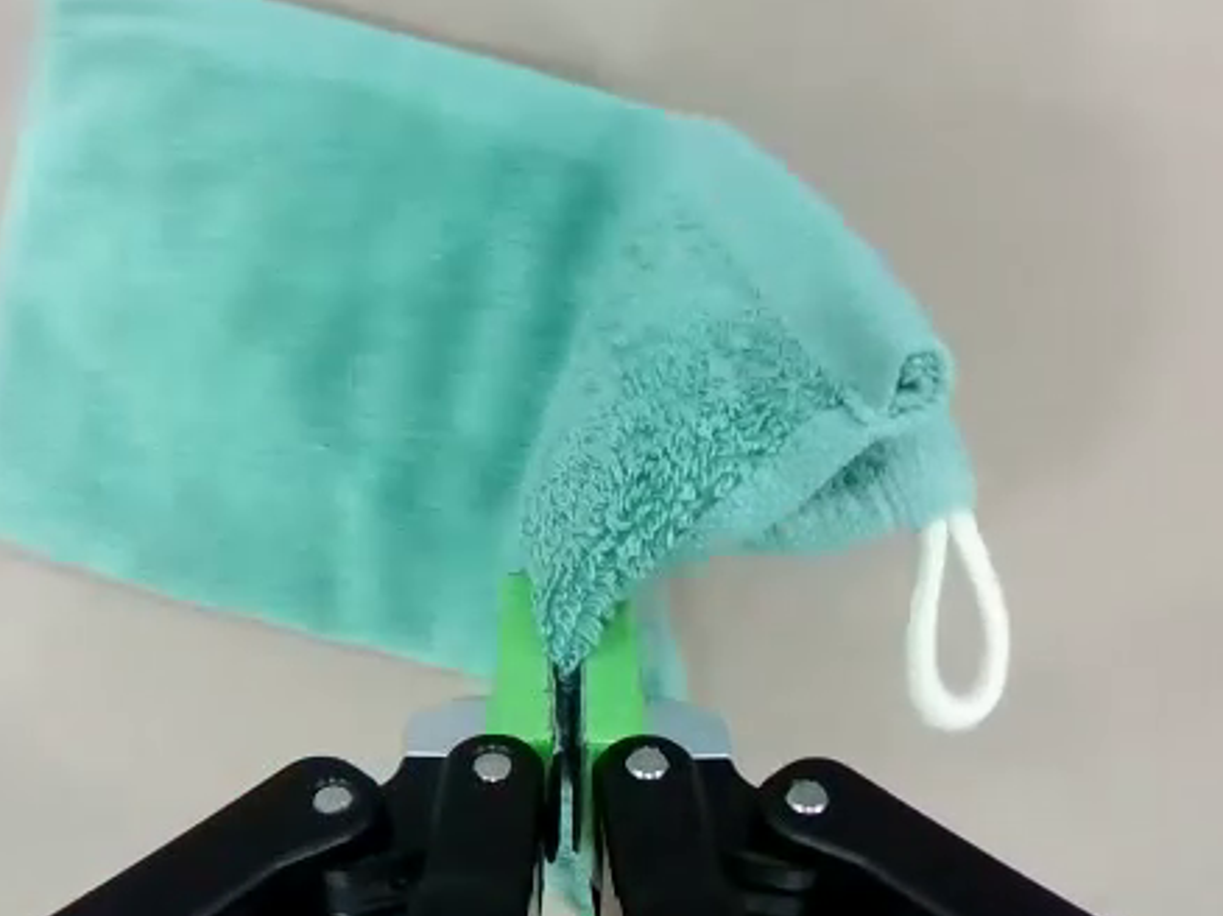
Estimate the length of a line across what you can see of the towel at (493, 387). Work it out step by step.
Physical span ≈ 18.0 cm
Opposite edges: (425, 661), (569, 84)
Span in the image = √((569 − 425)² + (661 − 84)²) = 595 px
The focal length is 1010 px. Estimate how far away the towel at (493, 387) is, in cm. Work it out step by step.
Depth = focal length × physical span / span in the image = 1010 × 18.0 / 595 = 30.6 cm
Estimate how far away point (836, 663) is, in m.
0.325
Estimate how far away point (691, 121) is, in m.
0.281
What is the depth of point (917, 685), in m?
0.328
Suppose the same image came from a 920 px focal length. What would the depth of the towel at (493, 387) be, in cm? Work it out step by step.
Depth = focal length × physical span / span in the image = 920 × 18.0 / 595 = 27.8 cm
